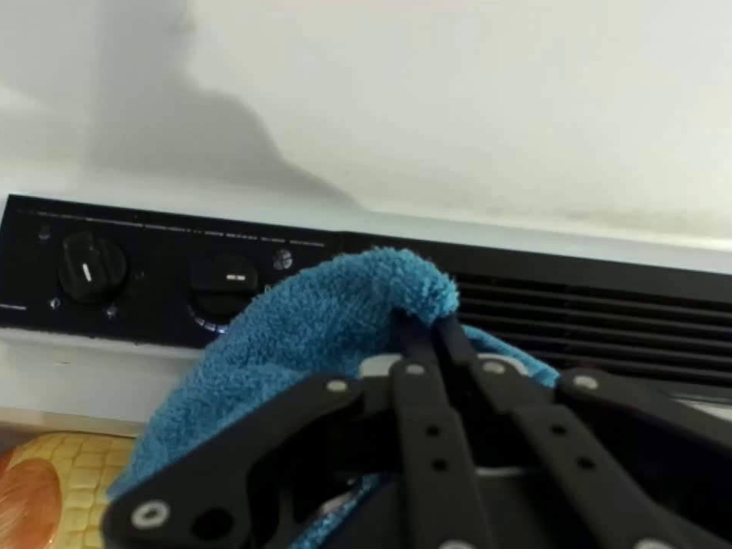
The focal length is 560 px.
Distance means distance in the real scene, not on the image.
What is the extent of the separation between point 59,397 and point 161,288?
0.066 meters

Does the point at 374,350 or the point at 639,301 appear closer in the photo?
the point at 374,350

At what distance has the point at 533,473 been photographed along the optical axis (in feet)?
0.312

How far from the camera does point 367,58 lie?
178 mm

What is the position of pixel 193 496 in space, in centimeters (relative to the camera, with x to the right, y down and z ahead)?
(-2.7, 3.5, 8.6)

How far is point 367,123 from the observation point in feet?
0.641

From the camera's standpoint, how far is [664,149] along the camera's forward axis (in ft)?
0.661

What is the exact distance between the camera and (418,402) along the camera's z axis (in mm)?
110

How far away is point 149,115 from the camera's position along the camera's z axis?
194 mm

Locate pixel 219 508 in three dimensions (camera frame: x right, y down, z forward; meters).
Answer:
(-0.023, 0.036, 0.085)

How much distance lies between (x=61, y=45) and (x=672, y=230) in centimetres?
23.3

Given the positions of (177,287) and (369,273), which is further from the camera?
(177,287)

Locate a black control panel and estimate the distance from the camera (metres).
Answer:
[162, 229], 0.211 metres

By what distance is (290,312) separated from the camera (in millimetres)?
166

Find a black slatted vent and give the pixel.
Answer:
(611, 321)

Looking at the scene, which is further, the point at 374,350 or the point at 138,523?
the point at 374,350

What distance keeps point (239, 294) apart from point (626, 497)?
149mm

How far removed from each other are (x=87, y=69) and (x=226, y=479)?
0.508ft

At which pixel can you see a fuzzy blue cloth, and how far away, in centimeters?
(306,329), 16.4 centimeters

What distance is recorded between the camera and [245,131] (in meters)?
0.198
